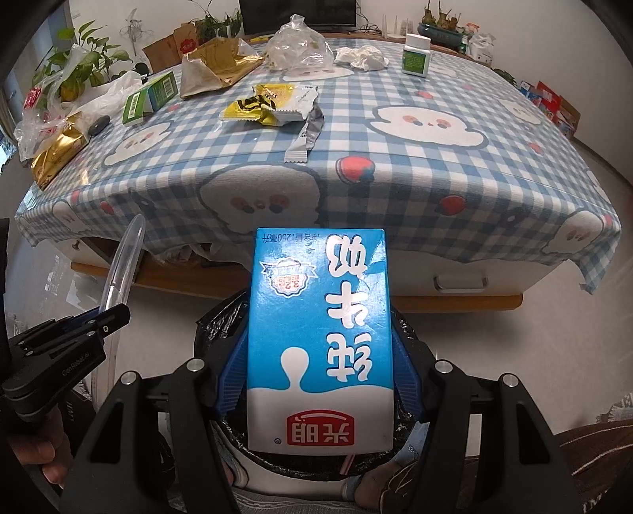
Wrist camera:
Please tell me the depth of the spot at pixel <285, 170> as seen from the camera. Reply in plain English. It's 6 inches away.
Please compare the spot at pixel <355, 410> and the spot at pixel <169, 225> and say which is nearer to the camera. Reply in plain English. I'd say the spot at pixel <355, 410>.
Is the spot at pixel <213, 265> further back in the scene than the spot at pixel <284, 89>? Answer yes or no. Yes
Can you measure the spot at pixel <310, 440> to the spot at pixel <285, 170>? Reply in plain English. Estimated: 6 inches.
What's the distance from my viewpoint to the spot at pixel <268, 290>? Reply in plain English. Its depth is about 4 inches.
I want to know how far the spot at pixel <310, 440> is from the camera. Reply in plain English. Close to 3 inches.
